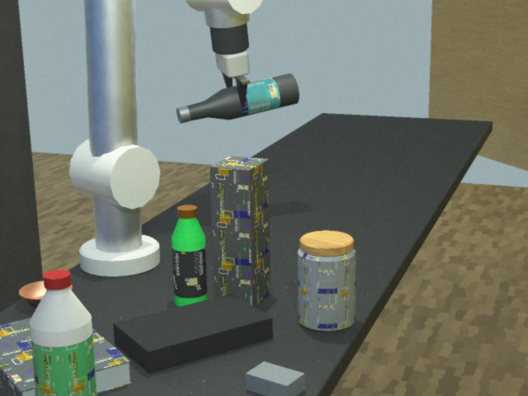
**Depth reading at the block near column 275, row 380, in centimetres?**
111 cm

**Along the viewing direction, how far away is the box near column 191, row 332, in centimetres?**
122 cm

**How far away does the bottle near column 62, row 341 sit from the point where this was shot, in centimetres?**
101 cm

